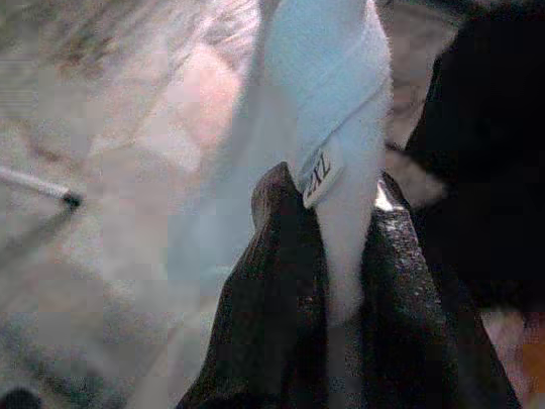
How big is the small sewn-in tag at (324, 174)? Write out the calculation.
True span ~ 1.0 cm
Edges: (315, 203), (336, 141)
Span in the image = sqrt((336 - 315)**2 + (203 - 141)**2) = 65 px
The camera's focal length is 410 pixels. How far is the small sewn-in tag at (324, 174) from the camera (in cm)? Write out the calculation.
Distance from the camera = focal length * true span / span in the image = 410 * 1.0 / 65 = 6.3 cm
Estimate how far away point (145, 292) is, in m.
0.726
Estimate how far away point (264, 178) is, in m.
0.081
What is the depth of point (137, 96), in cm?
97.1
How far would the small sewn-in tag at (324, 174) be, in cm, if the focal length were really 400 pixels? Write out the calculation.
Distance from the camera = focal length * true span / span in the image = 400 * 1.0 / 65 = 6.2 cm
